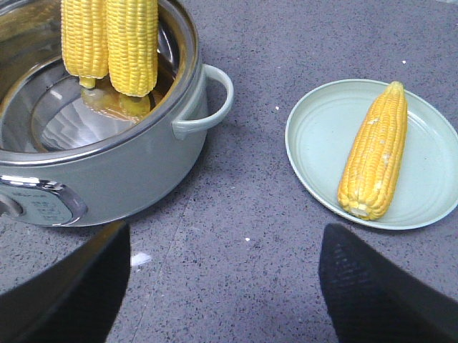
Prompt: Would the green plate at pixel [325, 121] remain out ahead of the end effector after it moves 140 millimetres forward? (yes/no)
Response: yes

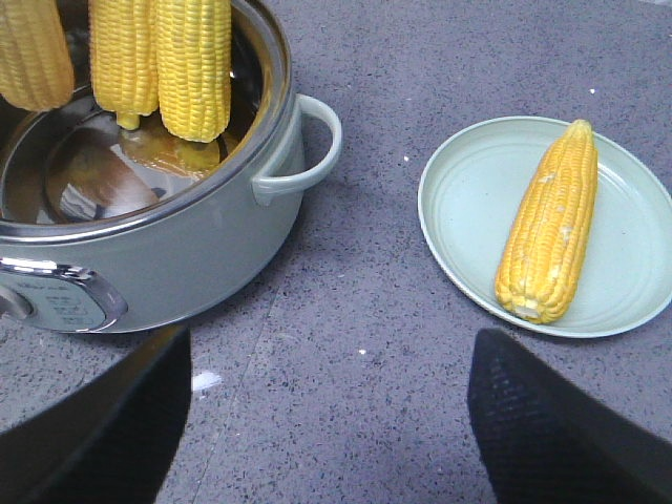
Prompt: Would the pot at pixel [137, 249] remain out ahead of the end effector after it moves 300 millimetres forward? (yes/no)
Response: no

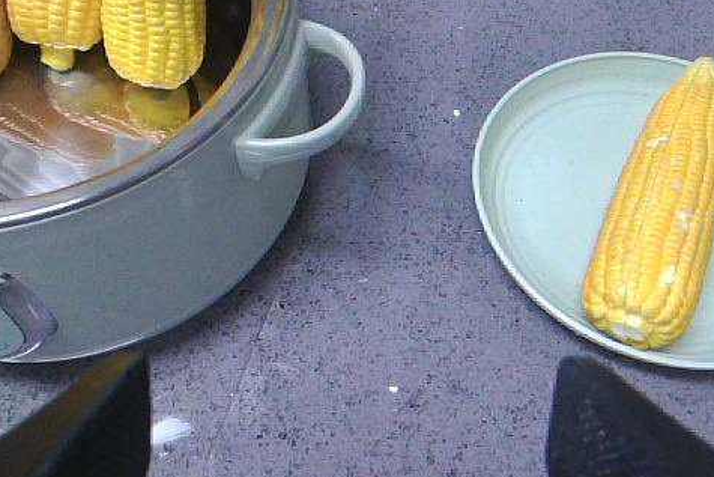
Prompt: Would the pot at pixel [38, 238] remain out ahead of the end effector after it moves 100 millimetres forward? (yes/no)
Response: yes

